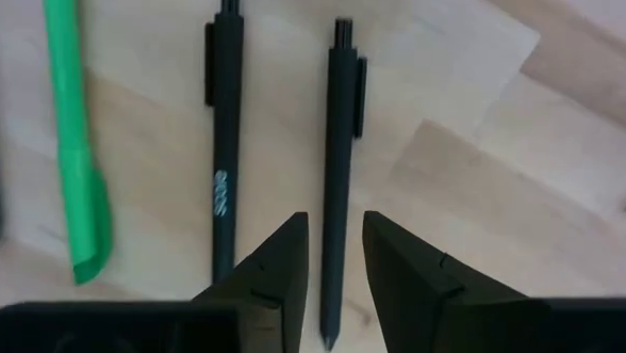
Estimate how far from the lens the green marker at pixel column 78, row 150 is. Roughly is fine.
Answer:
approx. 134 mm
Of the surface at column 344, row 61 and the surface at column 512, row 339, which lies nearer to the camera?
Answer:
the surface at column 512, row 339
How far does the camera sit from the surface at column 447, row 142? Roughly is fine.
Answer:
approx. 134 mm
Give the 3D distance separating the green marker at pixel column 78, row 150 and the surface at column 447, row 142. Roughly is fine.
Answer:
approx. 144 mm
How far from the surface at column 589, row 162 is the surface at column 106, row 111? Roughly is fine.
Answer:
approx. 191 mm
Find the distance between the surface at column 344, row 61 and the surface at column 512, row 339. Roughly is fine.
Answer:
approx. 100 mm
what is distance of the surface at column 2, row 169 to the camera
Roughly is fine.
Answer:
approx. 145 mm
